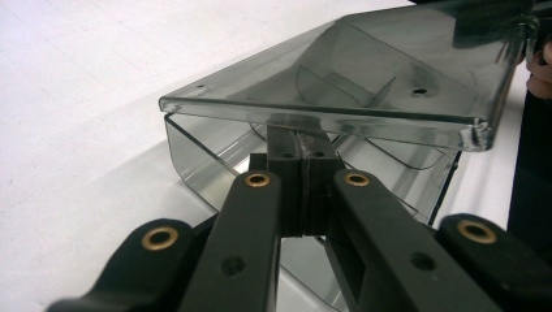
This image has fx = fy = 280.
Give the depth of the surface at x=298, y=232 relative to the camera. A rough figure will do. It's about 3 inches away.
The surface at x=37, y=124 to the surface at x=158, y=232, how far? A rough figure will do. Close to 6 inches.
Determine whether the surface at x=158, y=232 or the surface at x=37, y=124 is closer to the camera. Looks like the surface at x=158, y=232.
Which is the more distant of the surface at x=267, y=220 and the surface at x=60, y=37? The surface at x=60, y=37 is further away.
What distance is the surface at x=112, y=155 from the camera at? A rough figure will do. Roughly 6 inches from the viewpoint.
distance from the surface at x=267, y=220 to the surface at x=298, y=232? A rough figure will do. Around 1 inch, point to point.
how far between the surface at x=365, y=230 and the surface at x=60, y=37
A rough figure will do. ~11 inches
